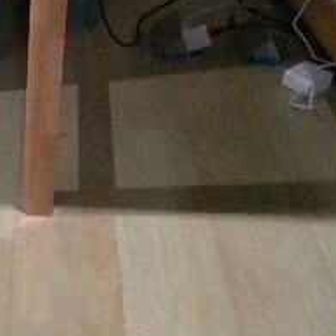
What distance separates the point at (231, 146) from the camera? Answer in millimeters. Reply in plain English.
Around 1046 mm.
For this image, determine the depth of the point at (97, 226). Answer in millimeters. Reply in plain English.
It's roughly 871 mm from the lens.
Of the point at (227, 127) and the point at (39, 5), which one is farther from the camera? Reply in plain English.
The point at (227, 127).
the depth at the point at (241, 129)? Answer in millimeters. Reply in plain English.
1080 mm or so.
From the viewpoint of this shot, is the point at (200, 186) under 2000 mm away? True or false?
true
